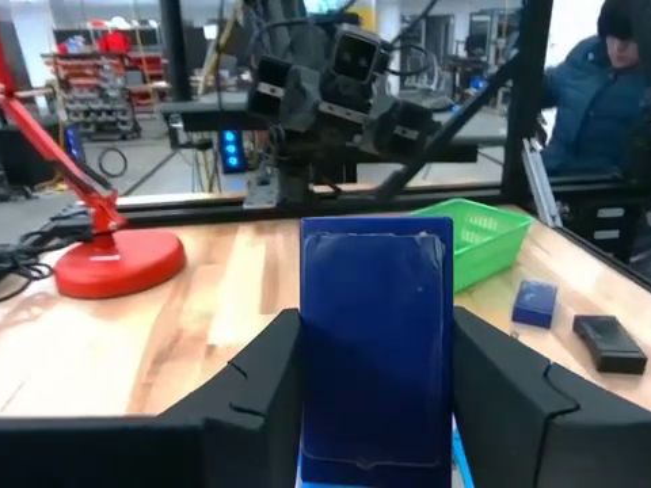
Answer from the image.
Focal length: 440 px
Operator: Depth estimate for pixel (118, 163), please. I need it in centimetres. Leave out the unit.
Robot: 446.3
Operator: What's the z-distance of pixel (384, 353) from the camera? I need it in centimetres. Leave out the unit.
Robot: 9.4
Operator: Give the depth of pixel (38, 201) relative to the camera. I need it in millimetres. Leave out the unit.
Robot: 3723
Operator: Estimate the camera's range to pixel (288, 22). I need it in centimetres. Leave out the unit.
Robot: 55.3
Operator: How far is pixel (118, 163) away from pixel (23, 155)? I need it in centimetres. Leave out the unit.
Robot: 91.0
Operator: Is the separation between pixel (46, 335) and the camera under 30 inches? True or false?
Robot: True
